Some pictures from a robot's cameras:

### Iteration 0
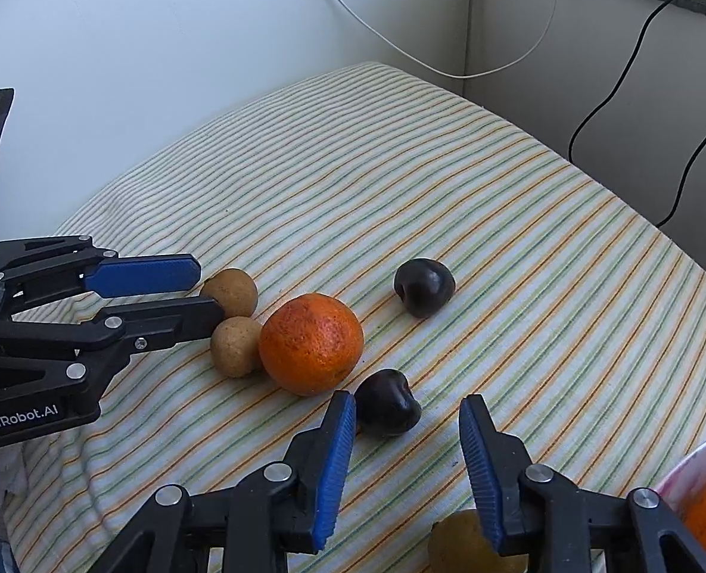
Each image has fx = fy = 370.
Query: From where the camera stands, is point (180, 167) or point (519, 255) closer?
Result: point (519, 255)
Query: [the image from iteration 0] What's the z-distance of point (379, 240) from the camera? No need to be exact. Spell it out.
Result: one hundred eighty millimetres
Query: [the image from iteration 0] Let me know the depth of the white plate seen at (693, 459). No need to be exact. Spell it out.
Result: sixty-eight millimetres

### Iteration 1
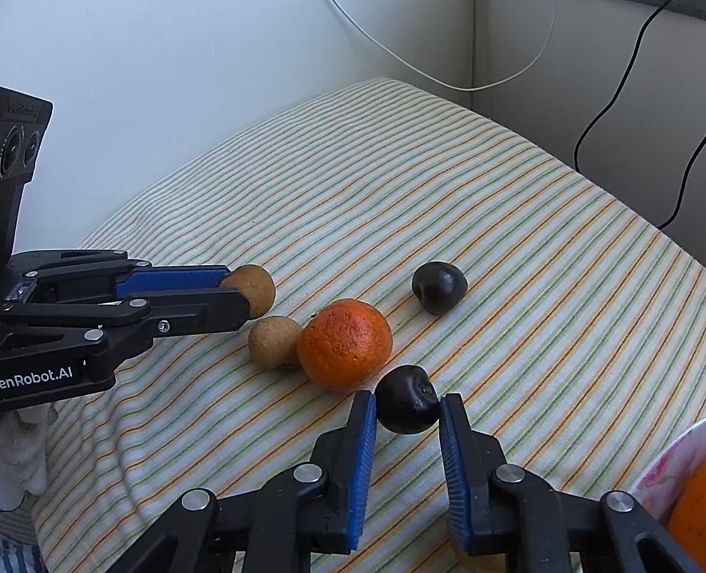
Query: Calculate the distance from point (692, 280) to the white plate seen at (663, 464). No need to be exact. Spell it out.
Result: one hundred thirty-three millimetres
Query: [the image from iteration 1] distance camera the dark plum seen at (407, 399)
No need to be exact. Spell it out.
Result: one hundred eleven millimetres
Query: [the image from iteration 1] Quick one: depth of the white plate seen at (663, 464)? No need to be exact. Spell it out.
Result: seventy-seven millimetres
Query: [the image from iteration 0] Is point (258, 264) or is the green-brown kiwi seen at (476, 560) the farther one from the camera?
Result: point (258, 264)
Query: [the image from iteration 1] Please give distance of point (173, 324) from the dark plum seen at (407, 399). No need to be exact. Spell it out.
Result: eighty-nine millimetres
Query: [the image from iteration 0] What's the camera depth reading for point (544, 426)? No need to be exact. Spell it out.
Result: one hundred seventeen millimetres
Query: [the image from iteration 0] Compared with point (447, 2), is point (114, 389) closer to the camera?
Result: yes
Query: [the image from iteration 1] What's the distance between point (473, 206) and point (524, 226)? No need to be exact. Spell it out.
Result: thirty-two millimetres
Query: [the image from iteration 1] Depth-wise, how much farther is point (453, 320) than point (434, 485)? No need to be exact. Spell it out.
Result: forty-one millimetres
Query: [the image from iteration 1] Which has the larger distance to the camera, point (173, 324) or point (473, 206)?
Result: point (473, 206)
